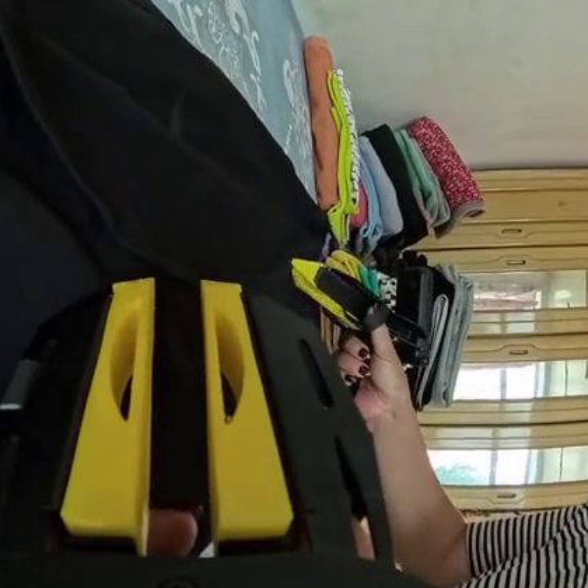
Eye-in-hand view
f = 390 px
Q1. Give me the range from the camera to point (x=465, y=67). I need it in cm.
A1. about 112.5cm

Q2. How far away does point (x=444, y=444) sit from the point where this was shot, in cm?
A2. about 174.2cm

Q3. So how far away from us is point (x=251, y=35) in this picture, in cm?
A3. about 48.3cm

